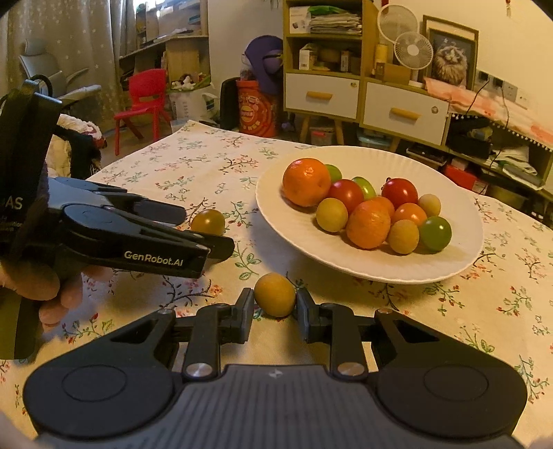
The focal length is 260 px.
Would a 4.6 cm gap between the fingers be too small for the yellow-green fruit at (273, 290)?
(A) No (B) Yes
A
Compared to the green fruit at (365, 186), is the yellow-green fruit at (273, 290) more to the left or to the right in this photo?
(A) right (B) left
B
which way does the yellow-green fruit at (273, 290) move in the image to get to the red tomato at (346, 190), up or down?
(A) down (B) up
B
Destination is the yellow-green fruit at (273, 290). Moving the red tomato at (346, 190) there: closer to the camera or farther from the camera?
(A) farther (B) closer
B
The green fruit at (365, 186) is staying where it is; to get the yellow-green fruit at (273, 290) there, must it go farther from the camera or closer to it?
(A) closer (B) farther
B
